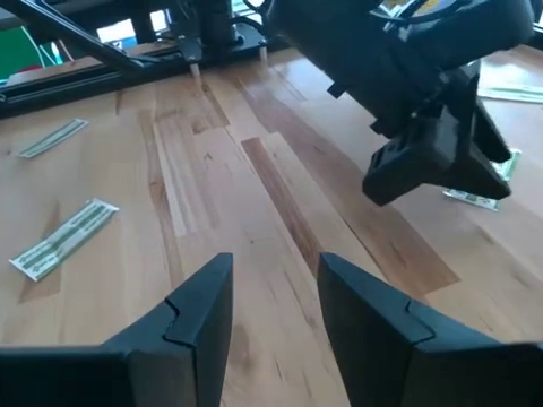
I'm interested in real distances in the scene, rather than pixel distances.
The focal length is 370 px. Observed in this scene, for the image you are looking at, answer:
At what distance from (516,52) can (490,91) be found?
116 mm

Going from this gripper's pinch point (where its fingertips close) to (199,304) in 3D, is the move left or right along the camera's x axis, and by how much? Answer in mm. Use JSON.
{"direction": "left", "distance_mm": 17}

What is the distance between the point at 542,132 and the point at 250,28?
0.418m

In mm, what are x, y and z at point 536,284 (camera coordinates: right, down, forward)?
(167, 51, 242)

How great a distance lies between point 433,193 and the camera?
310 millimetres

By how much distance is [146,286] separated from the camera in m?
0.262

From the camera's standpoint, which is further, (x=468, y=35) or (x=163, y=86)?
(x=163, y=86)

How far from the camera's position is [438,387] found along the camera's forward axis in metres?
0.054

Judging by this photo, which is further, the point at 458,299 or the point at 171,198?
the point at 171,198

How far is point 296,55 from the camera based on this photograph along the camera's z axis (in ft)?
1.812

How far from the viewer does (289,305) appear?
0.243m

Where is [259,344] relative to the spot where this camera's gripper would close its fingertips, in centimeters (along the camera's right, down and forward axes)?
(-1.0, 6.8, 11.5)

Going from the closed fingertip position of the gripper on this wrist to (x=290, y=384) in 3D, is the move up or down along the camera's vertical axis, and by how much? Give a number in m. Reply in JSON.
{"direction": "down", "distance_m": 0.083}

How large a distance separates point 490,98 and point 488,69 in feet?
0.247

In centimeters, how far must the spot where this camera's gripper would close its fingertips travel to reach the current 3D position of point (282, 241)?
17.6

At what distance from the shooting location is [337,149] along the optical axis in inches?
14.43

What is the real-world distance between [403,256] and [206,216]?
0.158m

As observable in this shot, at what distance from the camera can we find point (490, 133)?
0.292m

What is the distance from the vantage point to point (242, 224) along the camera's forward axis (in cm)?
30.2

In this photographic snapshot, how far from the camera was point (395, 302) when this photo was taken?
2.96 inches

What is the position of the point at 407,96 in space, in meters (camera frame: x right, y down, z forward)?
(0.088, -0.069, 0.244)

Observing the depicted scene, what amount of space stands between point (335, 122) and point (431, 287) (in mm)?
217

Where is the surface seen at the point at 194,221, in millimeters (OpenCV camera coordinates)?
(-67, 15, 310)

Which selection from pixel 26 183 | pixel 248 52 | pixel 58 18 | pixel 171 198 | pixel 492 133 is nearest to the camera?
pixel 492 133

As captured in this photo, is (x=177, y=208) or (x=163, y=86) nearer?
(x=177, y=208)

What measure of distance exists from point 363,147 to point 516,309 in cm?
19.0

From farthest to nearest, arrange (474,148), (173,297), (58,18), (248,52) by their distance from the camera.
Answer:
(248,52), (58,18), (474,148), (173,297)
